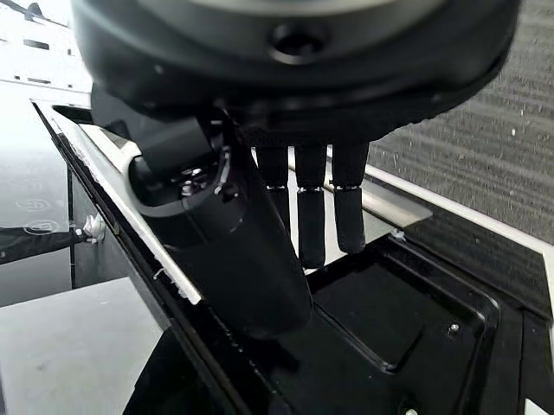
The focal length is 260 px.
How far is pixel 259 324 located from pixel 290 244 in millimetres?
29

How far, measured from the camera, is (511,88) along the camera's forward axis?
1.570 ft

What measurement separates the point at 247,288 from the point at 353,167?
0.087 m

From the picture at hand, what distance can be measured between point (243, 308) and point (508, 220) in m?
0.626

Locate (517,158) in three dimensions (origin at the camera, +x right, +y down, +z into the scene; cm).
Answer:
(45.1, -10.9, 48.8)

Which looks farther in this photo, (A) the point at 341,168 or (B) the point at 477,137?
(B) the point at 477,137

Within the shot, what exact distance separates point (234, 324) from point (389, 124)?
0.254 ft

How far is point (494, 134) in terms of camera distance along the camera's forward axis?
1.661 feet

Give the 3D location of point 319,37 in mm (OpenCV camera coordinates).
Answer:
(7, -29, 43)

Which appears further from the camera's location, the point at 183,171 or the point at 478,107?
the point at 478,107

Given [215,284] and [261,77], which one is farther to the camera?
[215,284]

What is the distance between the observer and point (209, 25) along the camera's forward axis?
41mm

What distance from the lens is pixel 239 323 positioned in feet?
0.283

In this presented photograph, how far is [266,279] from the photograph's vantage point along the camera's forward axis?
0.078 metres

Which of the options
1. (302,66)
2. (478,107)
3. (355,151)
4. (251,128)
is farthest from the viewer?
(478,107)

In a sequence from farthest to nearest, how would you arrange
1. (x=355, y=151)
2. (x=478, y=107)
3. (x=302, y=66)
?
(x=478, y=107) > (x=355, y=151) > (x=302, y=66)

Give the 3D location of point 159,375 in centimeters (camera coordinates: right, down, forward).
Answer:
(-5.2, 7.0, 11.5)

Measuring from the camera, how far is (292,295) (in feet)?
0.289

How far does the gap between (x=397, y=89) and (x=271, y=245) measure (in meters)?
0.048

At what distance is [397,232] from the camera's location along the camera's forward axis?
0.296 meters

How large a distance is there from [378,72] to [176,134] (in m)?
0.042

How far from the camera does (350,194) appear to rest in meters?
0.147

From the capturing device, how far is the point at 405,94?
0.053m
